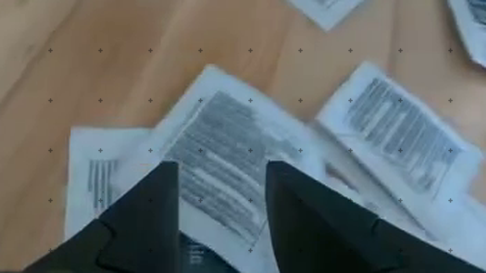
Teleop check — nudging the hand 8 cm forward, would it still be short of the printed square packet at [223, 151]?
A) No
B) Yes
A
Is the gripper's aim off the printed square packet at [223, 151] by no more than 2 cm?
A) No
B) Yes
B
